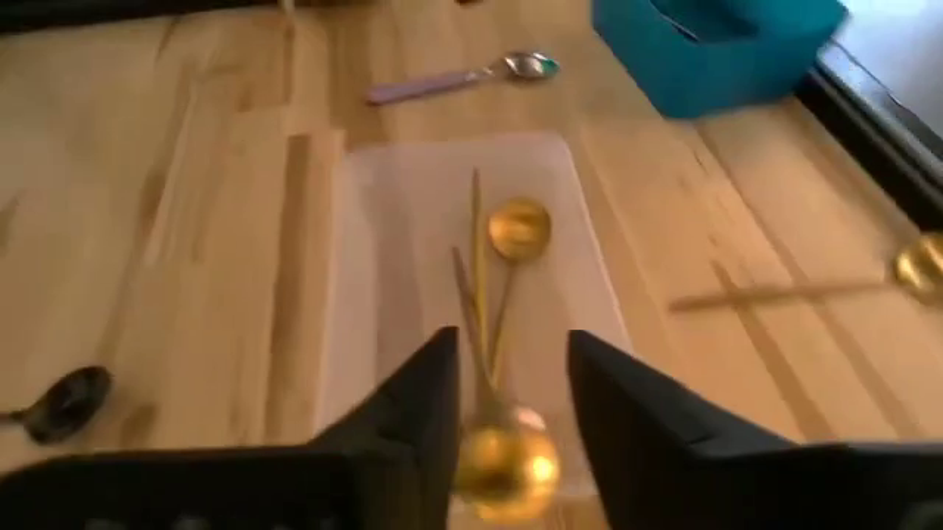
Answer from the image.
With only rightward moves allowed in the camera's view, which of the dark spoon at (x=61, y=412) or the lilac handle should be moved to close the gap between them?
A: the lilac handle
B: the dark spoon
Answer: B
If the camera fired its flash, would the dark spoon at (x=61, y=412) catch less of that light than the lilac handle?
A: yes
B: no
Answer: B
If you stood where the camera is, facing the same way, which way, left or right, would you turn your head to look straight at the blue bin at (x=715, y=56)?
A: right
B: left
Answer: A
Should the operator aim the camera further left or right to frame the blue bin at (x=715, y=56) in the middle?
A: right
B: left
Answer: A
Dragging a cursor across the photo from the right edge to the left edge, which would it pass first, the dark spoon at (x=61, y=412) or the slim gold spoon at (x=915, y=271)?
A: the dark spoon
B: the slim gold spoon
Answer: B
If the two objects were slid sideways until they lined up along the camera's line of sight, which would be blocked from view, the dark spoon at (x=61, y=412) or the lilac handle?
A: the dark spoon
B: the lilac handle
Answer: B
